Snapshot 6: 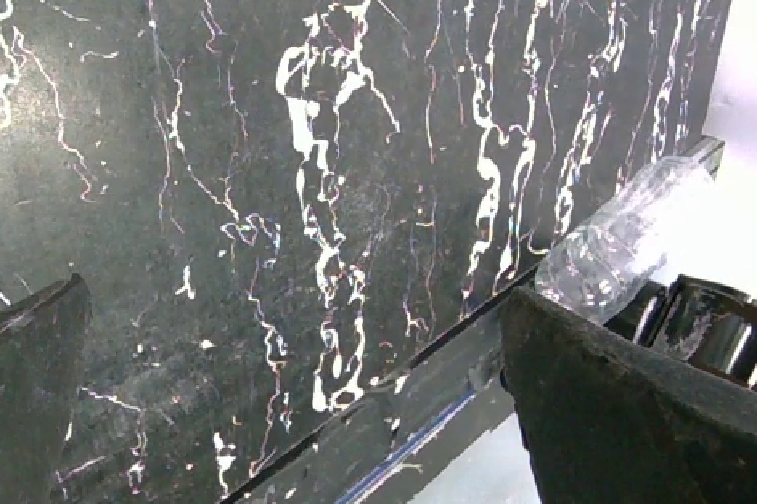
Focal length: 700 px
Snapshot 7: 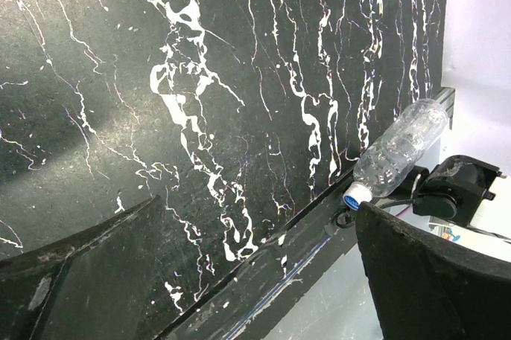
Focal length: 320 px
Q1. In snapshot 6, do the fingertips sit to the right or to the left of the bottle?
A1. left

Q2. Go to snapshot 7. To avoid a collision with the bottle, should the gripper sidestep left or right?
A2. left

